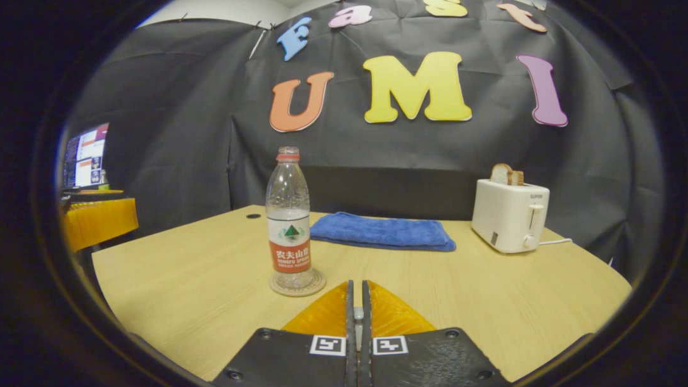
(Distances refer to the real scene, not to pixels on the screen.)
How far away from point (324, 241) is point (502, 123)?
25.61 inches

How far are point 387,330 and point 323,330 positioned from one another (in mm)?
32

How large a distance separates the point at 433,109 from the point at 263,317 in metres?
0.704

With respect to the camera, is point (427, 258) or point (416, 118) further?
point (416, 118)

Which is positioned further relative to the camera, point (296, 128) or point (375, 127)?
point (296, 128)

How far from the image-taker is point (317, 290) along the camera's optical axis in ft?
0.900

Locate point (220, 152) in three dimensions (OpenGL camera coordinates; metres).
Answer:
(-0.582, 0.212, -0.813)

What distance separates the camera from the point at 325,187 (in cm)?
72.8

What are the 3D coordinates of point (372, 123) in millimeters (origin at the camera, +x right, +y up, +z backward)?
(90, 264, -639)

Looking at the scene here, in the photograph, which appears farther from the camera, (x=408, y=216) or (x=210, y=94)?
(x=210, y=94)

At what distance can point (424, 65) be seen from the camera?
52.9cm

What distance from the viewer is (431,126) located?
56.3 cm

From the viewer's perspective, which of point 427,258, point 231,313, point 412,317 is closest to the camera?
point 412,317

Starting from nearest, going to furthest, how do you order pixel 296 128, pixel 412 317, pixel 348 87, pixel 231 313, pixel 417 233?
pixel 412 317
pixel 231 313
pixel 417 233
pixel 348 87
pixel 296 128

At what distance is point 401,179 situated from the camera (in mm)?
623

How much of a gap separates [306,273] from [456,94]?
2.221 feet

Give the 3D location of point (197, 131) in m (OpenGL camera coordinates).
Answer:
(-0.765, 0.353, -0.807)

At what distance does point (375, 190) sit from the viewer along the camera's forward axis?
66.2cm

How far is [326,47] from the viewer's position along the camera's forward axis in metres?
0.680

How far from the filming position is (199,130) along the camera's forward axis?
2.648 feet

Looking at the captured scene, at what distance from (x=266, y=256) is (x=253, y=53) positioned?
3.994 feet

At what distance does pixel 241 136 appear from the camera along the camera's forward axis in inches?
32.14

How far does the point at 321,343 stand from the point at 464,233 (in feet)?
1.806
